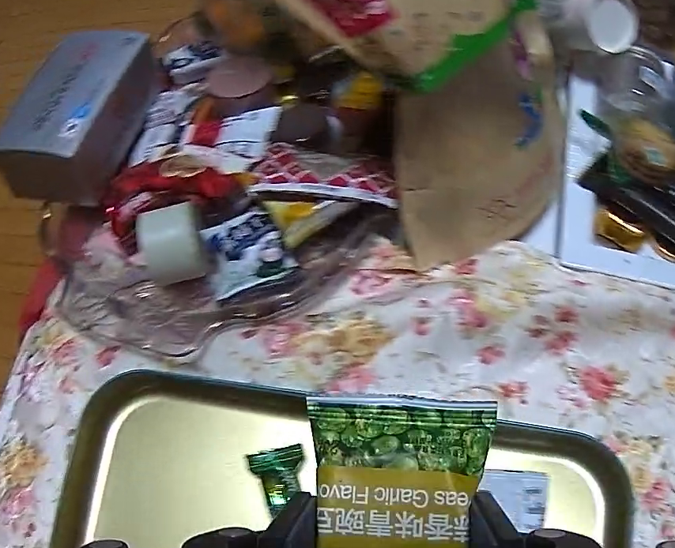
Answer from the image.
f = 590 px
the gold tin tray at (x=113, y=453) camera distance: 12.4 inches
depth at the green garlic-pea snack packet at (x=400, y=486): 5.5 inches
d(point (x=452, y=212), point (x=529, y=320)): 3.0 inches
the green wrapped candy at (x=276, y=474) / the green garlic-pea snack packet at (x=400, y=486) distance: 6.9 inches
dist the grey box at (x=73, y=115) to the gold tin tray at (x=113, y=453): 8.4 inches
